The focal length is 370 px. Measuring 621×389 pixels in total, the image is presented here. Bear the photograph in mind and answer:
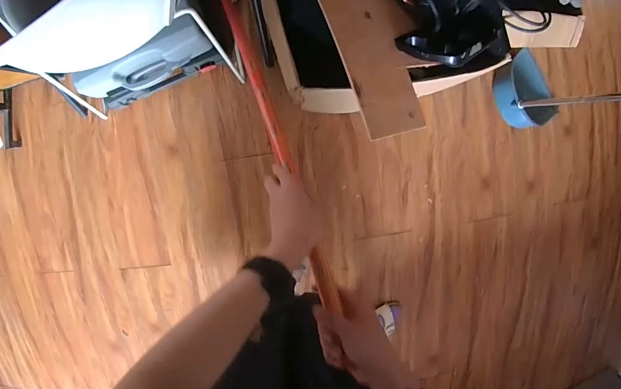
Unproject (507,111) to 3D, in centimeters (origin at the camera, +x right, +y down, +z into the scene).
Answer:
(66.1, -27.1, 108.7)

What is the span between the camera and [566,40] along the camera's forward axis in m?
0.86

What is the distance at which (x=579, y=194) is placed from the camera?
1190mm

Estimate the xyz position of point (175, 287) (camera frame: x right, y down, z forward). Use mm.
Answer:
(-442, 308, 1135)

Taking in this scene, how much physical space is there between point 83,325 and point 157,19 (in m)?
1.16

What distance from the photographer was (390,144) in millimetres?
1101

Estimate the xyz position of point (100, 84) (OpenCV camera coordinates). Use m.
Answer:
(-0.516, -0.280, 0.788)

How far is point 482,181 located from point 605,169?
65.7cm

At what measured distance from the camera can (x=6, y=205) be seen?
3.373 ft

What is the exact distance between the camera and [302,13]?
908mm

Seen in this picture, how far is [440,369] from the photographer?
47.85 inches

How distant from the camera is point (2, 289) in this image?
3.549 ft

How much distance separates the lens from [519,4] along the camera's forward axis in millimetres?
802

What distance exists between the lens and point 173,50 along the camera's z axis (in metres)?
0.78

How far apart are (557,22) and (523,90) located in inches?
11.71

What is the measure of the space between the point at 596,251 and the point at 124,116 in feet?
6.18

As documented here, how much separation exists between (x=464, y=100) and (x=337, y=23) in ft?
2.10
